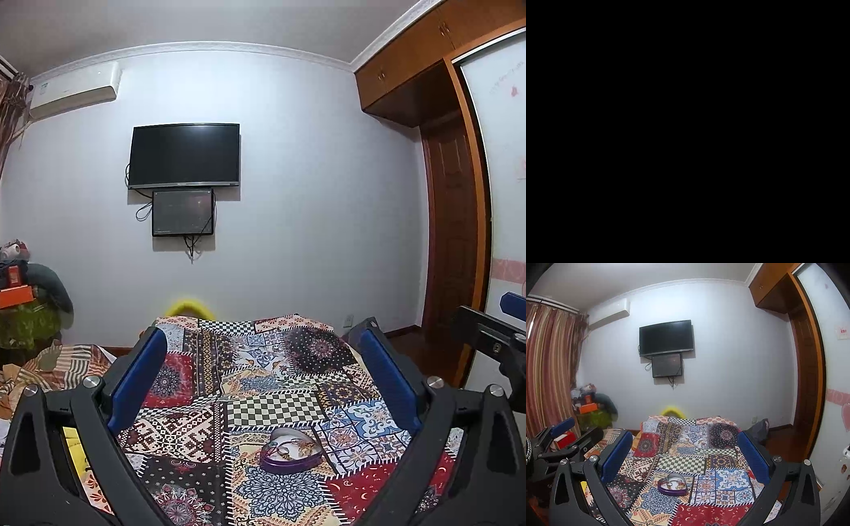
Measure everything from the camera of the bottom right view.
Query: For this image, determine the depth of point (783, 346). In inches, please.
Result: 55 inches
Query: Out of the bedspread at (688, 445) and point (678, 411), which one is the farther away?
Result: Point (678, 411)
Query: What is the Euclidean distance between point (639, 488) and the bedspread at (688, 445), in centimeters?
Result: 44 centimeters
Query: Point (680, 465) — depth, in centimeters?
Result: 49 centimeters
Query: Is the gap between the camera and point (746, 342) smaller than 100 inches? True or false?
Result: True
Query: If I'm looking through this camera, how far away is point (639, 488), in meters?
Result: 0.35 meters
